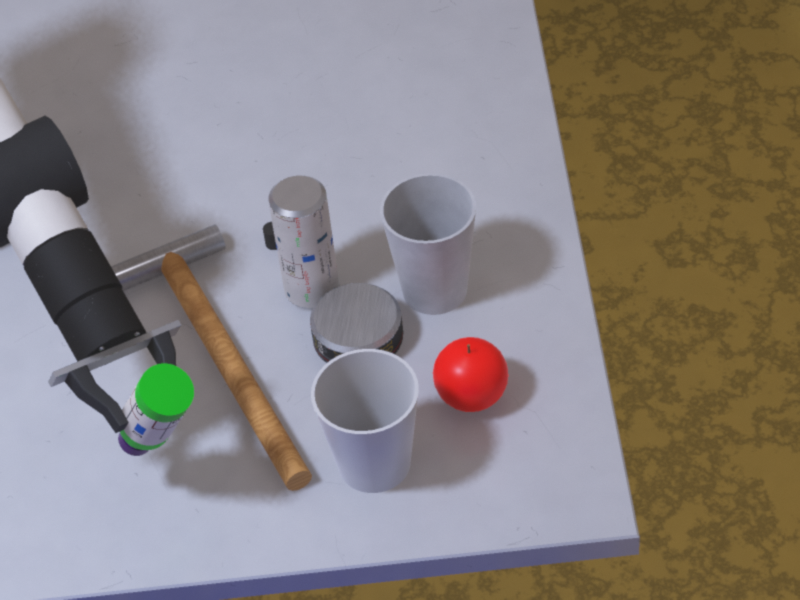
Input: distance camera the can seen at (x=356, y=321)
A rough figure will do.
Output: 1.8 m.
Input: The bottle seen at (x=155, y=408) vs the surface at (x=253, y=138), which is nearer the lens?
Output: The bottle seen at (x=155, y=408).
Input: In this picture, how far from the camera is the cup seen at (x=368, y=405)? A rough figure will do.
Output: 1.7 m.
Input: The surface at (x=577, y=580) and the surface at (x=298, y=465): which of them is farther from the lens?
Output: The surface at (x=577, y=580).
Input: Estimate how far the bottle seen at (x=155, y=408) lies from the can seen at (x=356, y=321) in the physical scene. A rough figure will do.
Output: 0.3 m.
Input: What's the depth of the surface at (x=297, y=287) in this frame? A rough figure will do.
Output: 1.8 m.
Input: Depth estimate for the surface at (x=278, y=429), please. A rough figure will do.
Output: 1.7 m.
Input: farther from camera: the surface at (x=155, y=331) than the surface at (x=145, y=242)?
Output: No.
